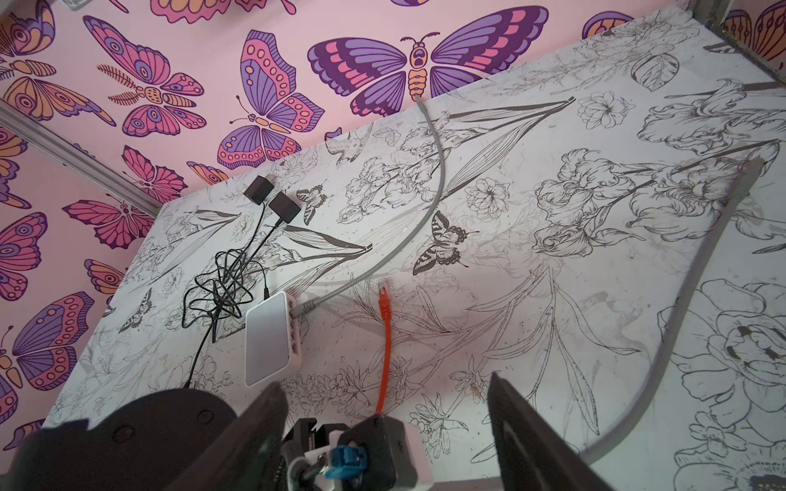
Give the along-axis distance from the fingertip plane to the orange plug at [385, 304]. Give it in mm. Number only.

199

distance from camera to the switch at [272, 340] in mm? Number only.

353

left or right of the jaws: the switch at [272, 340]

left

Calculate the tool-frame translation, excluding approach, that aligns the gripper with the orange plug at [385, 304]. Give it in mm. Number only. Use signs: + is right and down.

3, 125

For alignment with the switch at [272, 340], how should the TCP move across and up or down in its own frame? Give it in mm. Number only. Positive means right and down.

-140, 179

